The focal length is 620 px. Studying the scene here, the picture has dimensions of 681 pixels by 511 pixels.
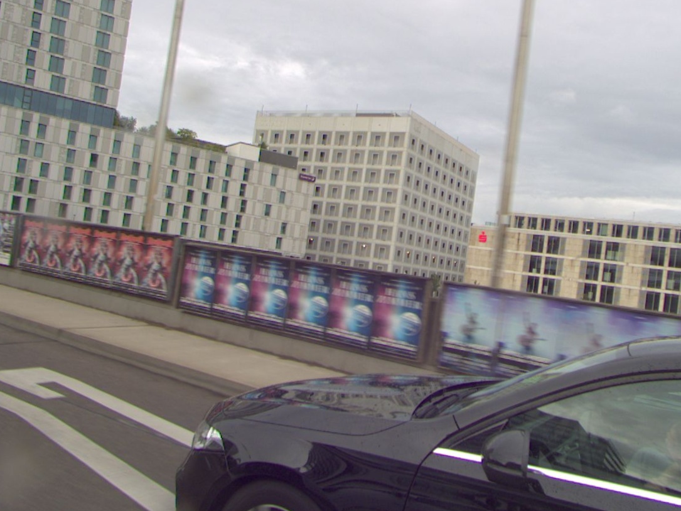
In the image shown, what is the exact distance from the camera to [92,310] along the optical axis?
967cm

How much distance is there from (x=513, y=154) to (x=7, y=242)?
349 inches

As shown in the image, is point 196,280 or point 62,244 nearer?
point 196,280

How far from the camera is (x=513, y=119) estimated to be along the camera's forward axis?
671 cm

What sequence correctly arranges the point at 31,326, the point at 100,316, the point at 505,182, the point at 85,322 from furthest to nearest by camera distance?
the point at 100,316 → the point at 85,322 → the point at 31,326 → the point at 505,182

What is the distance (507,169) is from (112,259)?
19.9 ft

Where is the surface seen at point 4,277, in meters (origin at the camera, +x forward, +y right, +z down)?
(11.24, -5.86, 0.36)

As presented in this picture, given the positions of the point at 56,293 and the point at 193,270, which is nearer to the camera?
the point at 193,270

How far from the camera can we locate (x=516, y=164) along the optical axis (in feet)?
22.0

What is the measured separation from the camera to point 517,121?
6692mm

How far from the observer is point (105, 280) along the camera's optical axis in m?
9.63

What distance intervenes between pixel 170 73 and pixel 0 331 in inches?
176

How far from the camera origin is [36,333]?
313 inches

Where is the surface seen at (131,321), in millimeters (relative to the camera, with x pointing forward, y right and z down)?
(9250, -3020, 914)

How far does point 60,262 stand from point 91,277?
0.83m

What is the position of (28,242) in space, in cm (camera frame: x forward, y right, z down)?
(1083, -525, -23)

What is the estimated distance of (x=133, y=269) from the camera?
933cm

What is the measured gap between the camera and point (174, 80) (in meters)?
10.0

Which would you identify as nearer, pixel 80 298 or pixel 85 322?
pixel 85 322

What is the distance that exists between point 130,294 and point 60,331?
5.46ft

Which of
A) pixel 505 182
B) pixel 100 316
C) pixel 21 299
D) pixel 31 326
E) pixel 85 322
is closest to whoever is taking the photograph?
pixel 505 182

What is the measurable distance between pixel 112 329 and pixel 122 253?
156 cm

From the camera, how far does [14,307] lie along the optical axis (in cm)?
919
